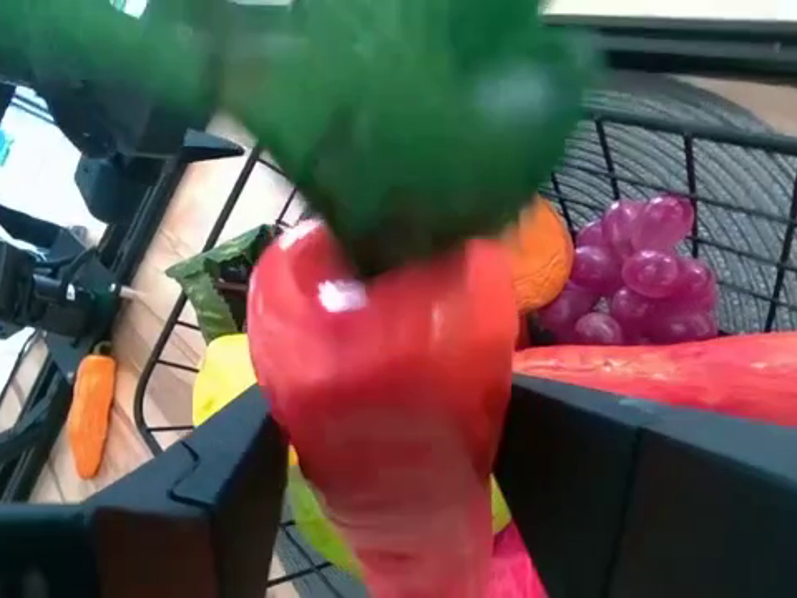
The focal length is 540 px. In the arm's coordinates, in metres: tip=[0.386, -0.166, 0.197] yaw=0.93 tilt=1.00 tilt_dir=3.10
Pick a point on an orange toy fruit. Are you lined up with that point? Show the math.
Orange toy fruit: pixel (537, 241)
Going straight down, the gripper lands at: (387, 392)
Gap right in the picture ≈ 0.007 m
Gap up in the picture ≈ 0.069 m
Picture right, in the arm's axes = (cos(yaw), sin(yaw)) = (cos(0.93), sin(0.93)) = (0.598, 0.802)
Picture up, in the arm's axes = (-sin(yaw), cos(yaw)) = (-0.802, 0.598)
Move = gap right × picture right + gap up × picture up = 0.007 × (0.598, 0.802) + 0.069 × (-0.802, 0.598) = (-0.051, 0.047) m
Goal = tip + move = (0.386, -0.166) + (-0.051, 0.047) = (0.335, -0.119) m
Length of the move = √((-0.051)² + 0.047²) = 0.069 m
Lined up (within 0.02 m)? 0.069 ≥ 0.02, so no
